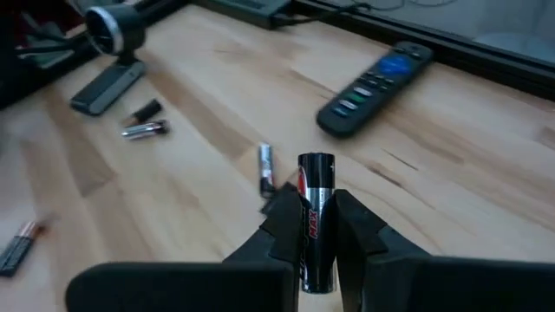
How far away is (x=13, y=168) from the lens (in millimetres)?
334

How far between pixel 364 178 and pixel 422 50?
0.500ft

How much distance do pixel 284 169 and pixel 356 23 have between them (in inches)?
8.74

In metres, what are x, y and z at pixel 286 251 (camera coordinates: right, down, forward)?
(0.001, 0.021, 0.063)

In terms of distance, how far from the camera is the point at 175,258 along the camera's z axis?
0.221 metres

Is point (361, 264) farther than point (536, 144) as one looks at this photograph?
No

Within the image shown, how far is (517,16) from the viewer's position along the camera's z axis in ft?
5.477

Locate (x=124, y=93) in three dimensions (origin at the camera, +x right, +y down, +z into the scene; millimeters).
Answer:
(-216, -89, 383)

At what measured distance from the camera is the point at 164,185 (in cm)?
26.8

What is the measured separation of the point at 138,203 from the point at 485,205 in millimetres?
287

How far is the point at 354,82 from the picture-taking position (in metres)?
0.270

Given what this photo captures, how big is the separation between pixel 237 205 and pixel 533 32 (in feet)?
6.882

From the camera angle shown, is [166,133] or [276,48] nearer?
[166,133]

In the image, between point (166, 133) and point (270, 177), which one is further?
point (166, 133)

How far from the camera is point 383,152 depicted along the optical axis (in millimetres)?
241

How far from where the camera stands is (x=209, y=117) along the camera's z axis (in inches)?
12.40

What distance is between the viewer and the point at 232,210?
0.237m

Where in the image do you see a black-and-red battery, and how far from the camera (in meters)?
(316, 208), 0.093 meters
